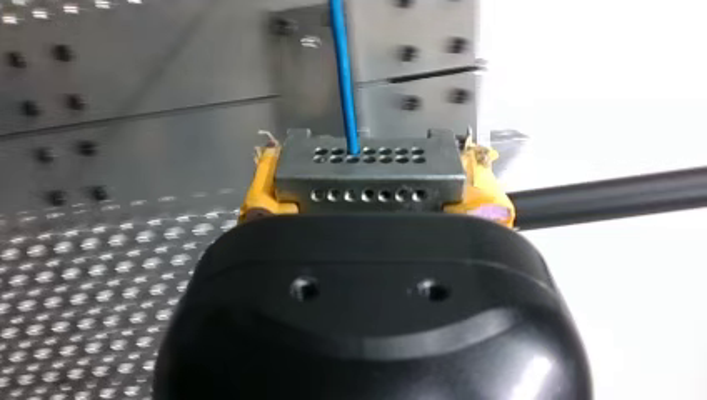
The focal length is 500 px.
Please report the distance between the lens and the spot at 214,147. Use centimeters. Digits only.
32.9

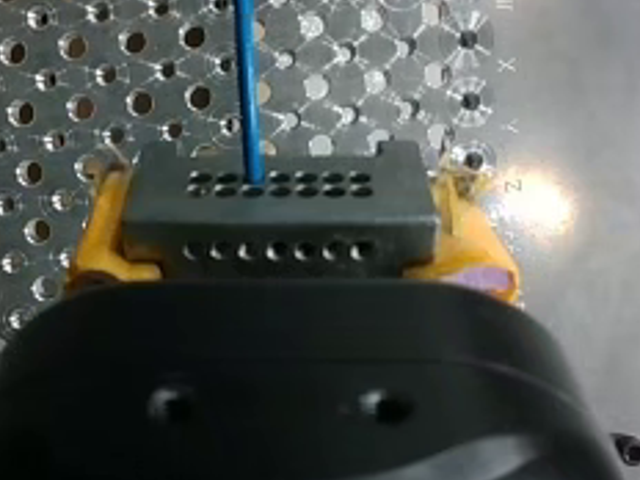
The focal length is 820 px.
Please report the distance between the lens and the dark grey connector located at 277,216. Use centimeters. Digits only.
12.1

